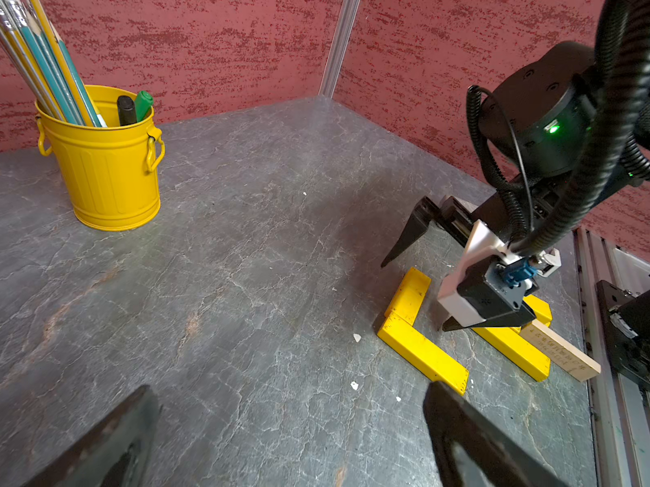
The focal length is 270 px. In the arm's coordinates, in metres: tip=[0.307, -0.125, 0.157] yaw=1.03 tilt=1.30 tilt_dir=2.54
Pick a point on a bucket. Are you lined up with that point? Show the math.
Bucket: pixel (109, 159)
Where the gripper would land if lowered vertically: (247, 479)
Error right in the picture ≈ -0.167 m
Error up in the picture ≈ 0.206 m
Picture right, in the arm's axes = (cos(yaw), sin(yaw)) = (cos(1.03), sin(1.03)) = (0.515, 0.857)
Picture up, in the arm's axes = (-sin(yaw), cos(yaw)) = (-0.857, 0.515)
Move = error right · picture right + error up · picture up = -0.167 · (0.515, 0.857) + 0.206 · (-0.857, 0.515) = (-0.263, -0.037) m
New position = tip + move = (0.307, -0.125) + (-0.263, -0.037) = (0.044, -0.162) m
Length of the move = √((-0.263)² + (-0.037)²) = 0.266 m
Lined up (within 0.02 m)? 0.266 ≥ 0.02, so no
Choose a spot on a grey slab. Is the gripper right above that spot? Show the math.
Grey slab: pixel (214, 305)
Where the gripper would land if lowered vertically: (247, 479)
Error right in the picture ≈ -0.050 m
Error up in the picture ≈ 0.131 m
Picture right, in the arm's axes = (cos(yaw), sin(yaw)) = (cos(1.03), sin(1.03)) = (0.515, 0.857)
Picture up, in the arm's axes = (-sin(yaw), cos(yaw)) = (-0.857, 0.515)
Move = error right · picture right + error up · picture up = -0.050 · (0.515, 0.857) + 0.131 · (-0.857, 0.515) = (-0.138, 0.025) m
New position = tip + move = (0.307, -0.125) + (-0.138, 0.025) = (0.169, -0.100) m
Length of the move = √((-0.138)² + 0.025²) = 0.140 m
Lined up (within 0.02 m)? 0.140 ≥ 0.02, so no
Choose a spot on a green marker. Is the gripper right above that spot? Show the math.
Green marker: pixel (144, 100)
Where the gripper would land if lowered vertically: (247, 479)
Error right in the picture ≈ -0.149 m
Error up in the picture ≈ 0.258 m
Picture right, in the arm's axes = (cos(yaw), sin(yaw)) = (cos(1.03), sin(1.03)) = (0.515, 0.857)
Picture up, in the arm's axes = (-sin(yaw), cos(yaw)) = (-0.857, 0.515)
Move = error right · picture right + error up · picture up = -0.149 · (0.515, 0.857) + 0.258 · (-0.857, 0.515) = (-0.298, 0.005) m
New position = tip + move = (0.307, -0.125) + (-0.298, 0.005) = (0.009, -0.120) m
Length of the move = √((-0.298)² + 0.005²) = 0.298 m
Lined up (within 0.02 m)? 0.298 ≥ 0.02, so no
